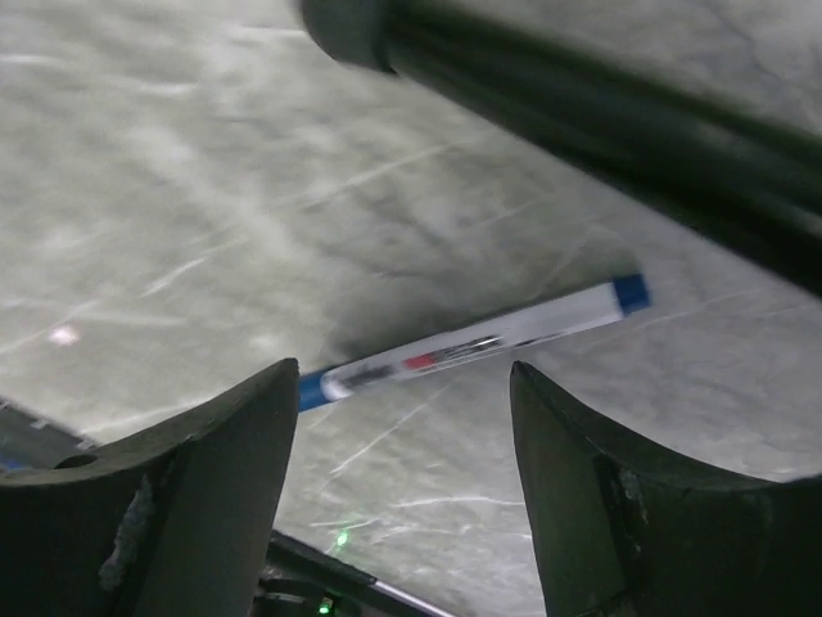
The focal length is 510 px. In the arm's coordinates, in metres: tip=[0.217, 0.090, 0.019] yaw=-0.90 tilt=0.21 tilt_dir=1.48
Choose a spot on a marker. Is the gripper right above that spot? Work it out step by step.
Marker: pixel (604, 305)
Spot straight below the gripper: (405, 360)
Error right in the image ~ 0.052 m
Error up in the image ~ 0.028 m
Image right, in the arm's axes = (cos(yaw), sin(yaw)) = (cos(-0.90), sin(-0.90)) = (0.622, -0.783)
Image up, in the arm's axes = (-sin(yaw), cos(yaw)) = (0.783, 0.622)
Move = error right * image right + error up * image up = 0.052 * (0.622, -0.783) + 0.028 * (0.783, 0.622) = (0.054, -0.023) m
Goal = tip + move = (0.217, 0.090) + (0.054, -0.023) = (0.271, 0.067) m
Distance to move = sqrt(0.054**2 + (-0.023)**2) = 0.059 m
Lined up (within 0.02 m)? 0.059 >= 0.02, so no
